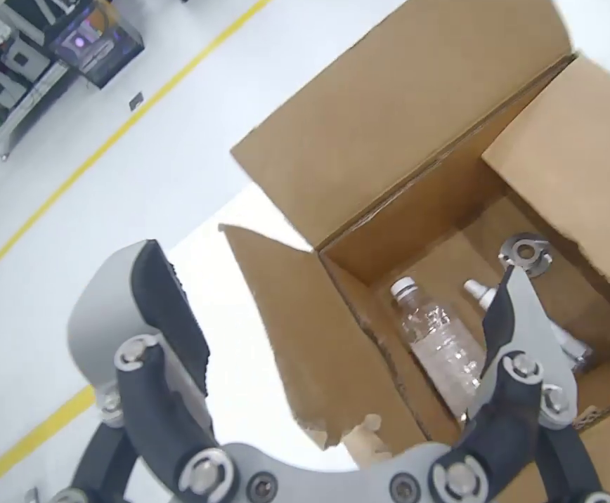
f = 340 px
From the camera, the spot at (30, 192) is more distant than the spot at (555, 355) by two hundred forty-one centimetres.
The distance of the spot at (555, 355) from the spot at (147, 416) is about ten centimetres.
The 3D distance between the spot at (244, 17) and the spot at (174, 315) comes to two hundred thirty-five centimetres.
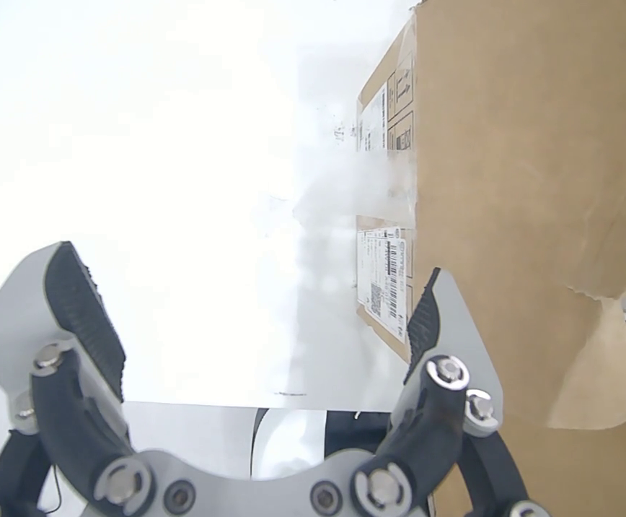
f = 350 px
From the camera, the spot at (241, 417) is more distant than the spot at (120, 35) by sixty-five centimetres.
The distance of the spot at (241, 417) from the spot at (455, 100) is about one hundred one centimetres.
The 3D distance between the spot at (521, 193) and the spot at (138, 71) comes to thirty-eight centimetres.
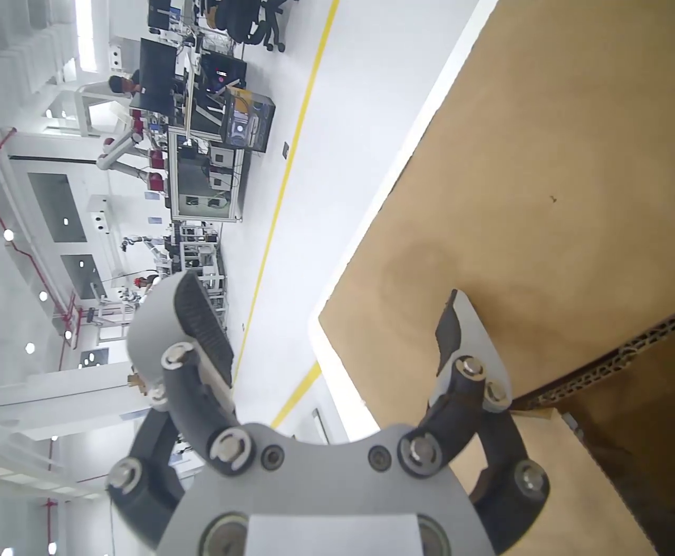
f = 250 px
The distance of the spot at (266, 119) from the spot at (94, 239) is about five hundred fifty-eight centimetres.
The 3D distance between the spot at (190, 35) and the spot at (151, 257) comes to four hundred two centimetres.
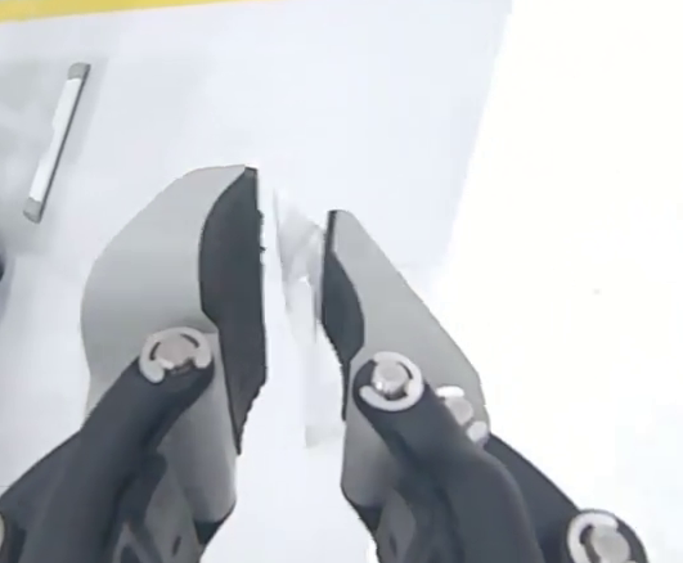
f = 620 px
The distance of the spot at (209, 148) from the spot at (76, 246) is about forty-seven centimetres.
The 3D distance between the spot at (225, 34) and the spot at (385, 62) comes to forty-six centimetres.
